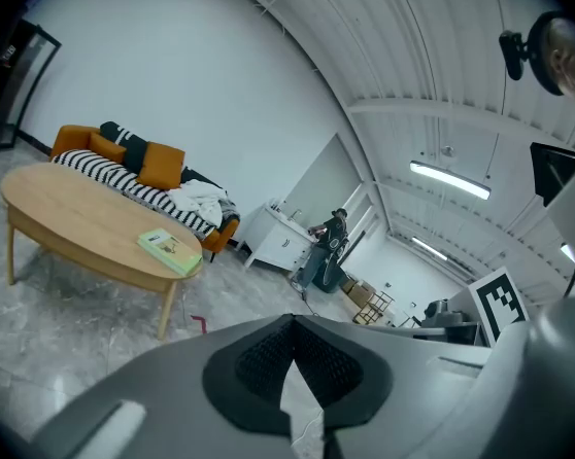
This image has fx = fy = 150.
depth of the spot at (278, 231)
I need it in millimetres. 1933 mm
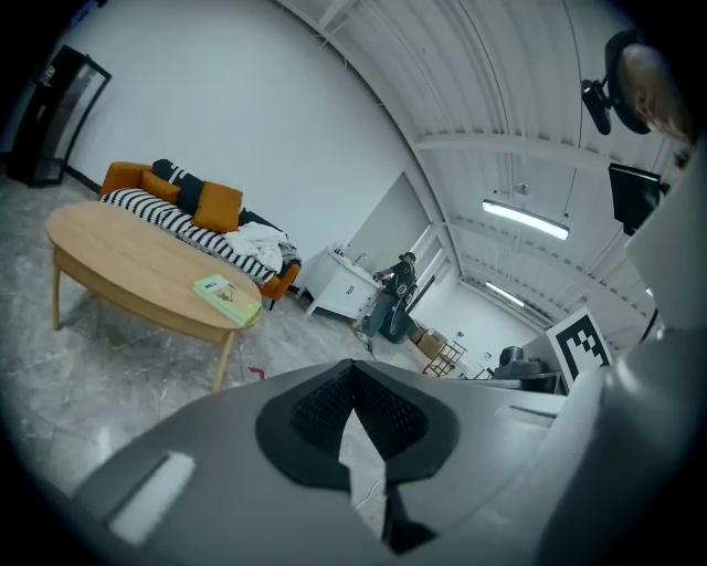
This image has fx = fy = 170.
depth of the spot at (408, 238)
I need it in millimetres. 3077 mm
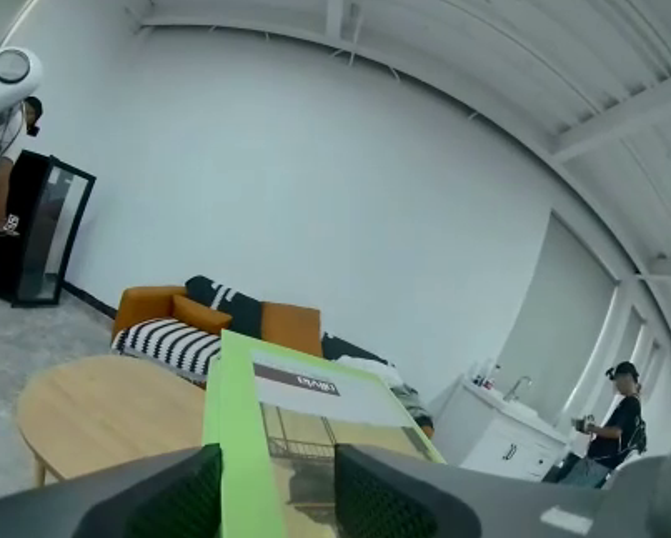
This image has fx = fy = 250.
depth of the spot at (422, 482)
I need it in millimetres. 52 mm
